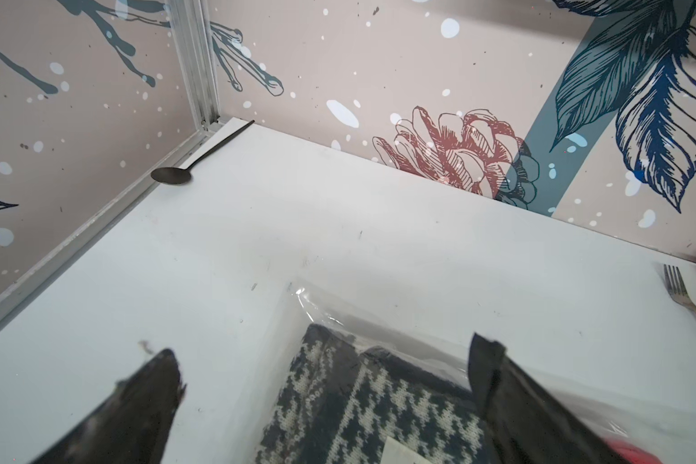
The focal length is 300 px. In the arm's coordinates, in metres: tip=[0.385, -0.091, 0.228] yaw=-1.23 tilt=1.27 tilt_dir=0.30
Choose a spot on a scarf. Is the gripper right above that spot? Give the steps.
Scarf: pixel (362, 402)
Where the gripper would land: (296, 451)
Gap right in the picture ≈ 0.051 m
Gap up in the picture ≈ 0.030 m
Picture right, in the arm's axes = (cos(yaw), sin(yaw)) = (cos(-1.23), sin(-1.23)) = (0.334, -0.942)
Picture up, in the arm's axes = (-sin(yaw), cos(yaw)) = (0.942, 0.334)
Move = gap right · picture right + gap up · picture up = 0.051 · (0.334, -0.942) + 0.030 · (0.942, 0.334) = (0.045, -0.038) m
Target = tip + move = (0.385, -0.091) + (0.045, -0.038) = (0.430, -0.129) m
Length of the move = √(0.045² + (-0.038)²) = 0.059 m
Lined up (within 0.02 m)? 0.059 ≥ 0.02, so no
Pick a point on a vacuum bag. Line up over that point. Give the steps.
Vacuum bag: pixel (317, 303)
Where the gripper would land: (296, 451)
Gap right in the picture ≈ 0.016 m
Gap up in the picture ≈ 0.127 m
Picture right, in the arm's axes = (cos(yaw), sin(yaw)) = (cos(-1.23), sin(-1.23)) = (0.334, -0.942)
Picture up, in the arm's axes = (-sin(yaw), cos(yaw)) = (0.942, 0.334)
Move = gap right · picture right + gap up · picture up = 0.016 · (0.334, -0.942) + 0.127 · (0.942, 0.334) = (0.125, 0.027) m
Target = tip + move = (0.385, -0.091) + (0.125, 0.027) = (0.510, -0.064) m
Length of the move = √(0.125² + 0.027²) = 0.128 m
Already lined up (within 0.02 m)? 0.128 ≥ 0.02, so no
